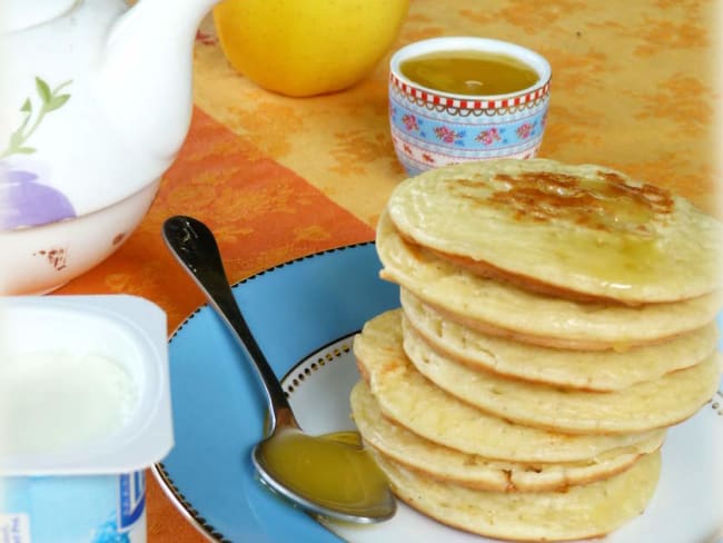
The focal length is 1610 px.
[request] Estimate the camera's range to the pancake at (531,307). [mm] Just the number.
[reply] 429
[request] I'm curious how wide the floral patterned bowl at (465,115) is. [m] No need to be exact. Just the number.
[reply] 0.06
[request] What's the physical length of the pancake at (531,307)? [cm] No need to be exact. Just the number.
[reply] 9
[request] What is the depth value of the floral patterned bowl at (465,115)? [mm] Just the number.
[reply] 591
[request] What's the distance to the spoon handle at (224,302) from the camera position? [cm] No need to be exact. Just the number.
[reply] 52
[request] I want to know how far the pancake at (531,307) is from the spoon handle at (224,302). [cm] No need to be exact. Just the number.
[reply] 12
